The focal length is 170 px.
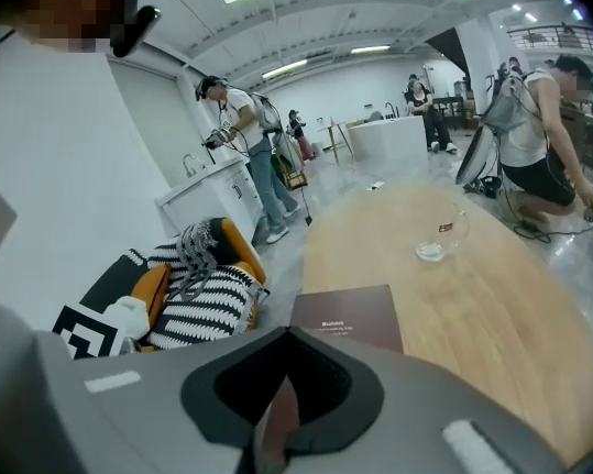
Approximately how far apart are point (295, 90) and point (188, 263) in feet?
15.99

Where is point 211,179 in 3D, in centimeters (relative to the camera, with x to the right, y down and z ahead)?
(-53.9, -37.1, 97.5)

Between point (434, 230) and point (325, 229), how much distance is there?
275 millimetres

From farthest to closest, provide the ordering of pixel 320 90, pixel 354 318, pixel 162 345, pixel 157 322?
pixel 320 90 → pixel 157 322 → pixel 162 345 → pixel 354 318

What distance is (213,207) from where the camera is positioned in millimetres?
1030

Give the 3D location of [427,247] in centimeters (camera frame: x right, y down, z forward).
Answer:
(25.8, 1.9, 28.2)

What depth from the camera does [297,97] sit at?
3644 millimetres

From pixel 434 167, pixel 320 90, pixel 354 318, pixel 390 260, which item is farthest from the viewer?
pixel 320 90

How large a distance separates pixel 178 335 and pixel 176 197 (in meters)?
0.93

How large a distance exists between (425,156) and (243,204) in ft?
7.96

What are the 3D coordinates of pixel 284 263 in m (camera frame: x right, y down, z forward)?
(-0.083, 0.182, 1.138)

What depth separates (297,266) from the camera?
106.3 centimetres

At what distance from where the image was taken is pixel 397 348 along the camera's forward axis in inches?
6.19

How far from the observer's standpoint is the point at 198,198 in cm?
99.4

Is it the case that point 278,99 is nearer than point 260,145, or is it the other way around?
point 260,145

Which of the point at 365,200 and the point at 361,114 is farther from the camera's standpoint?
the point at 361,114

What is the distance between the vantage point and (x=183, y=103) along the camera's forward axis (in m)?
1.81

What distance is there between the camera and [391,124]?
5.886ft

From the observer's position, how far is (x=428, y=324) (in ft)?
0.59

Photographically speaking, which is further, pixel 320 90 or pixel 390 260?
pixel 320 90

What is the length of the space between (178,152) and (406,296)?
2319mm

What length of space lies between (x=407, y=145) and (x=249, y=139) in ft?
6.79

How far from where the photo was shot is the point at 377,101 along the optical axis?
362.5cm
